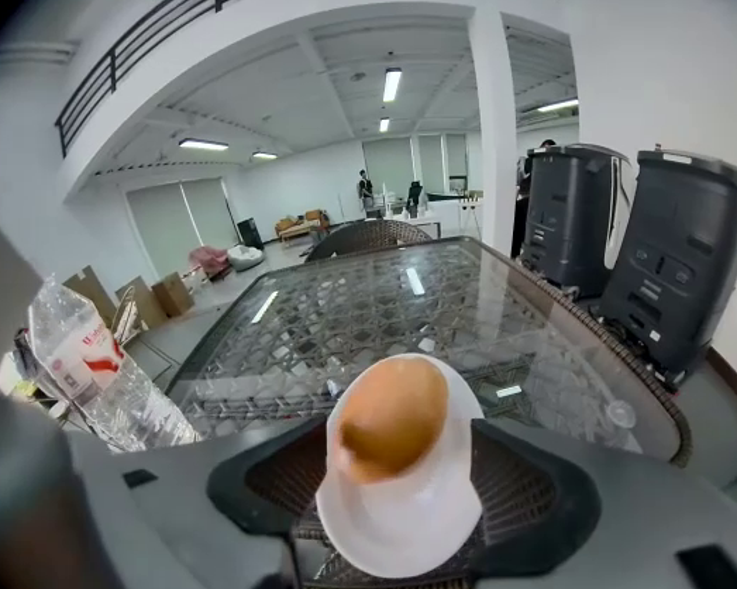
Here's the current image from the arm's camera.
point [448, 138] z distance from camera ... 4.70m
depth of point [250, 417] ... 0.20m
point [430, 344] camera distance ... 0.24m
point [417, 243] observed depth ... 0.54m
